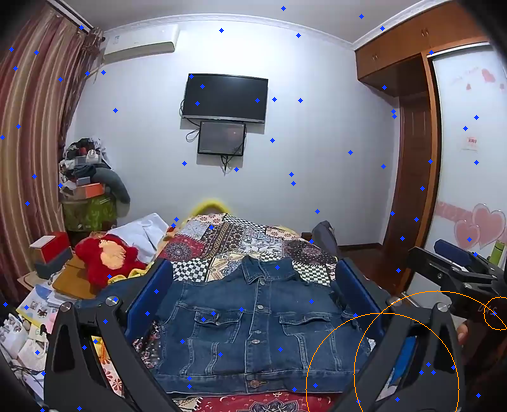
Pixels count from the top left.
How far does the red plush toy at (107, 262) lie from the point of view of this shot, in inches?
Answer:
Looks like 22.0 in.
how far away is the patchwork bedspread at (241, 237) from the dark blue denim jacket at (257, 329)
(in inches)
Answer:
22.4 in
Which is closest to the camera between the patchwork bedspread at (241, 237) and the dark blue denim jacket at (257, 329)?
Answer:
It's the dark blue denim jacket.
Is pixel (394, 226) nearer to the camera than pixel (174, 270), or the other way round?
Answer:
The closer one is pixel (174, 270).
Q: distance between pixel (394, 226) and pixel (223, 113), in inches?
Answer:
I get 91.8 in.
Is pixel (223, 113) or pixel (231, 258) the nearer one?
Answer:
That's pixel (231, 258).
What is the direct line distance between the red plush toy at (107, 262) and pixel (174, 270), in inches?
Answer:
Somewhere around 11.0 in.
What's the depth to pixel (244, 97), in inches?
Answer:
About 62.0 in.
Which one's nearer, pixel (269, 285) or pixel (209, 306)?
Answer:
Pixel (209, 306) is nearer the lens.
